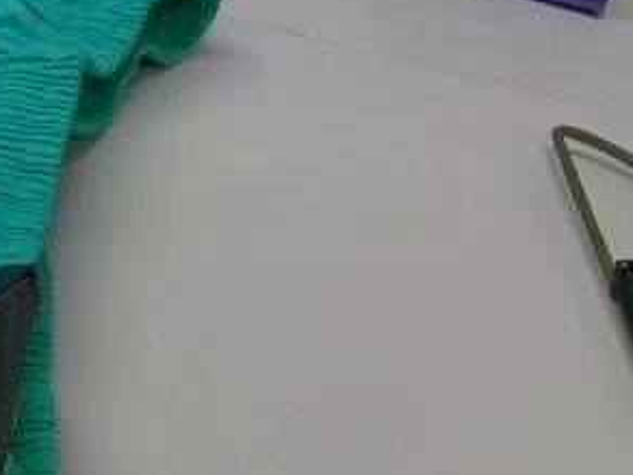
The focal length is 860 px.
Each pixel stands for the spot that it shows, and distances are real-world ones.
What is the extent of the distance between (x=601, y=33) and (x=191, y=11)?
25.2cm

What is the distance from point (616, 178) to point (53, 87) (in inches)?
8.28

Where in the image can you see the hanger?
(564, 137)

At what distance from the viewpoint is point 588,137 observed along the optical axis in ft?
1.11

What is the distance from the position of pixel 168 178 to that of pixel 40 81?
0.04m

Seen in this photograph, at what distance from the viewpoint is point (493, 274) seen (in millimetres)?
250

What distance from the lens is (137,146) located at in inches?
9.83

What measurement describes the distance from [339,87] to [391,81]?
2.9 cm

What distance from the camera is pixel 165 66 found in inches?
11.59

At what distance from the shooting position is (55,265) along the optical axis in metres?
0.20

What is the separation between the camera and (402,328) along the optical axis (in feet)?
0.71

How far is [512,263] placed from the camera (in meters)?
0.26

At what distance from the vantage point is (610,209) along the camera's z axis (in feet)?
1.01

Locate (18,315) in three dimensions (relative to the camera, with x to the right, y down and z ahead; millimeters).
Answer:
(-33, 9, 92)

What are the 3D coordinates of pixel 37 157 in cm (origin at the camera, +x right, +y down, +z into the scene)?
(-6.4, -1.9, 19.4)
